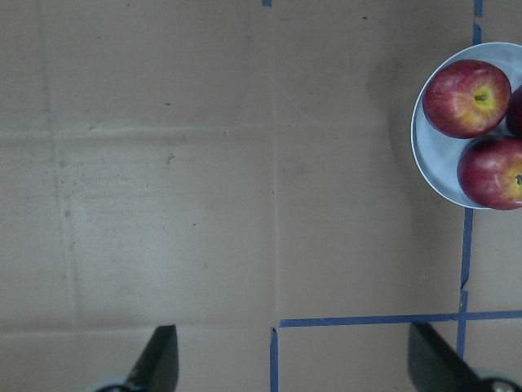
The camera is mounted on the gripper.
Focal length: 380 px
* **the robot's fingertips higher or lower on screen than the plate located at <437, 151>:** lower
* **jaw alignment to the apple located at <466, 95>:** right 7.3 inches, up 5.3 inches
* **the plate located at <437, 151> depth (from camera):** 17.4 inches
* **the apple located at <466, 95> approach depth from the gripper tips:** 8.9 inches
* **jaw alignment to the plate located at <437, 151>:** right 7.5 inches, up 3.2 inches
